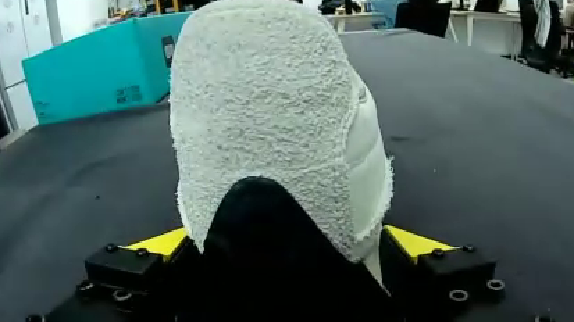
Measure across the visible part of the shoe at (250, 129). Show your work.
Actual size ≈ 7.1 cm
Endpoints: (170, 119), (382, 146)
Apparent size = √((382 - 170)² + (146 - 119)²) = 214 px
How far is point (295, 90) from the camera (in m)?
0.083
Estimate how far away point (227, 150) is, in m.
0.084
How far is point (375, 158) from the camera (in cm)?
9.6
